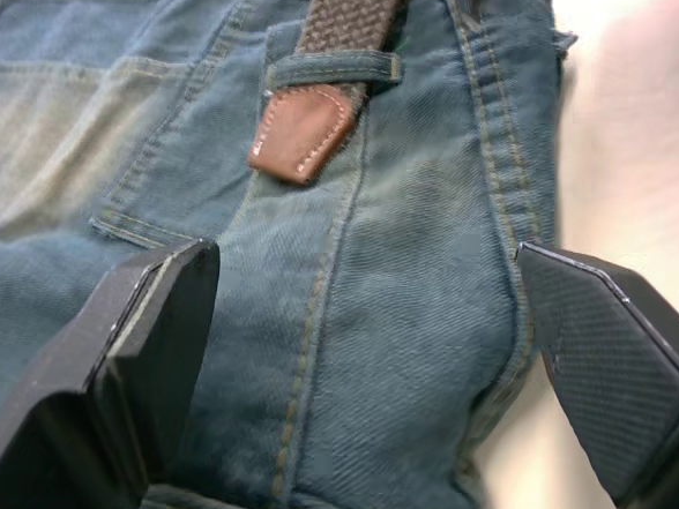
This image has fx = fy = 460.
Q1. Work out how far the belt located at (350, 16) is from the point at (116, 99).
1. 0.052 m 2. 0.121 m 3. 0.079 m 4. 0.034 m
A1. 2.

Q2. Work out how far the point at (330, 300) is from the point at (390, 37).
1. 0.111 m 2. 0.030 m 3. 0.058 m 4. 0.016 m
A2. 1.

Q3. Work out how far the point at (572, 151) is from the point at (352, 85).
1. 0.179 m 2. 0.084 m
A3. 2.

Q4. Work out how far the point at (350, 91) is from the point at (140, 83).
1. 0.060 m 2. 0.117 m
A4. 2.

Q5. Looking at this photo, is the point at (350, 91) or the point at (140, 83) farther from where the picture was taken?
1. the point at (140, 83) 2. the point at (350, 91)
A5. 1.

